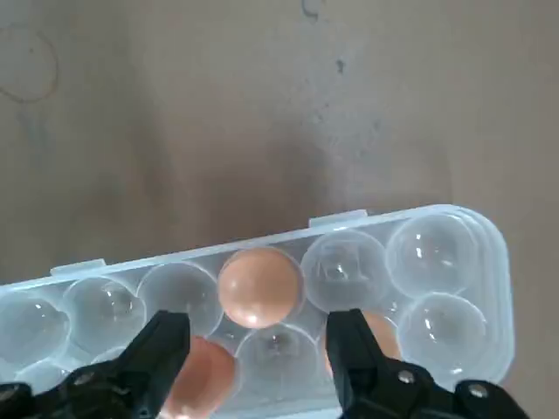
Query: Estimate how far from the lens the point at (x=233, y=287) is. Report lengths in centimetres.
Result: About 17.0 centimetres
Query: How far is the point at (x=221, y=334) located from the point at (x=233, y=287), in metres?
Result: About 0.045 metres
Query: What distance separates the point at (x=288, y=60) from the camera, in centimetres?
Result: About 19.4 centimetres
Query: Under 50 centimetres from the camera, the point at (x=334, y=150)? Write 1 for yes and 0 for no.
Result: 1
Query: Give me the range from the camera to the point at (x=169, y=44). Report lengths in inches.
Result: About 7.7 inches
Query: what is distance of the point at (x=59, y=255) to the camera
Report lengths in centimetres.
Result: About 21.8 centimetres
